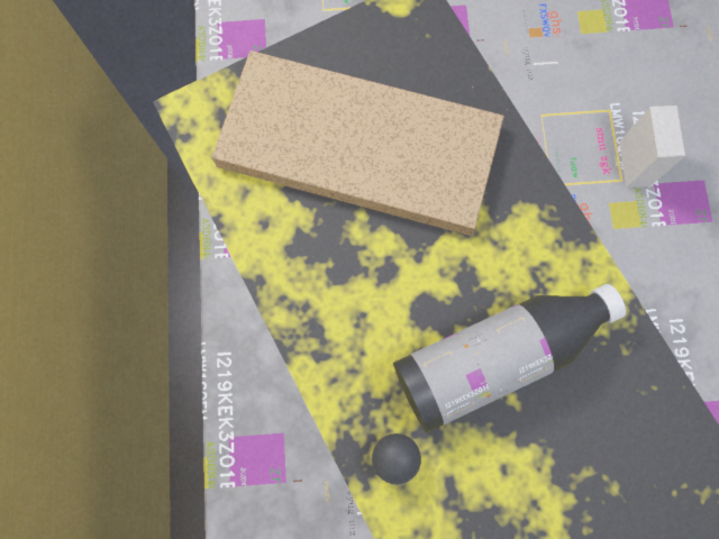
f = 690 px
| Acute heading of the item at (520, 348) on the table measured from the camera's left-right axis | 25° |
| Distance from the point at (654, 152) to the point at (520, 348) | 7.8 in |
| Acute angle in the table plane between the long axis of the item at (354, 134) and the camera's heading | 72° |
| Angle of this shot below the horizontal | 77° |
